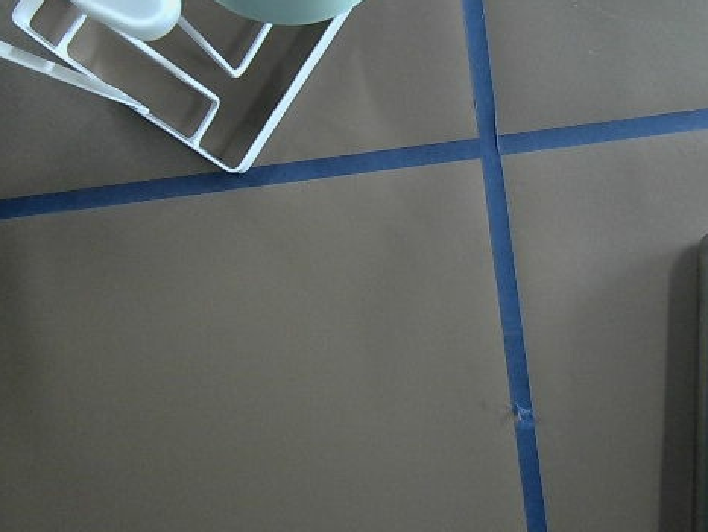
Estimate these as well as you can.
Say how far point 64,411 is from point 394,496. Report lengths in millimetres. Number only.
169
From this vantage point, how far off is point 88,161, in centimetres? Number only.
35.6
